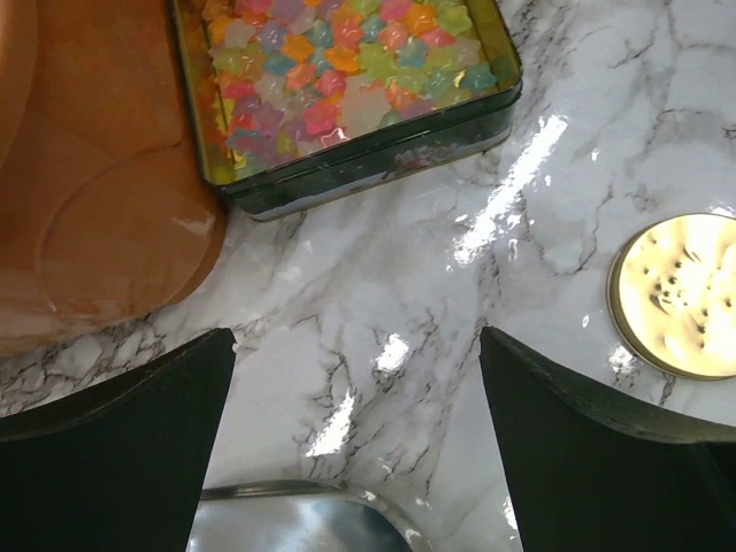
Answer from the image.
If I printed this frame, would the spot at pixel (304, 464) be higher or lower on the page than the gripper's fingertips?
Lower

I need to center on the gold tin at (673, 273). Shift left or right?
Right

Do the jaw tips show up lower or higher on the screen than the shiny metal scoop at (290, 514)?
Higher

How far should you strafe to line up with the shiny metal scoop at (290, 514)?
Left: 3.8 cm

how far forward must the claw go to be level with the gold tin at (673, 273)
6.5 cm

